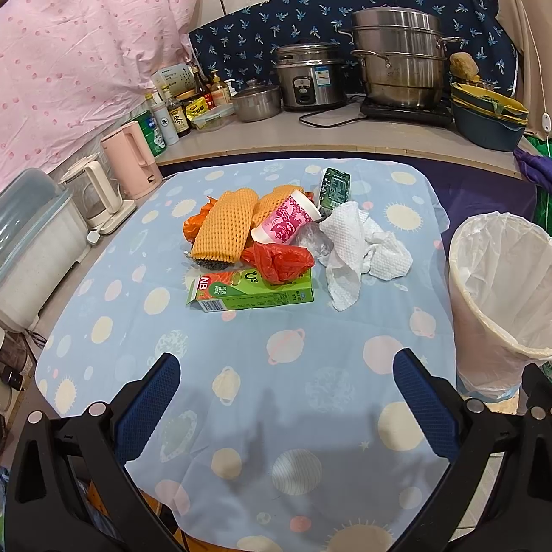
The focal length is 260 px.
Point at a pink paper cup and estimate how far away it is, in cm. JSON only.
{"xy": [285, 218], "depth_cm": 32.4}
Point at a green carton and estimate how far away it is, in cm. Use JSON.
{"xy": [250, 291], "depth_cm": 31.1}
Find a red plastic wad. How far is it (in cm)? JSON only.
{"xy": [279, 261], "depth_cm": 28.3}
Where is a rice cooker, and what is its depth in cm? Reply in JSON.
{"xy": [311, 74], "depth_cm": 66.6}
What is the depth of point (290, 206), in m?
0.324
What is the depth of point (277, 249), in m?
0.291
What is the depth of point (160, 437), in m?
0.228
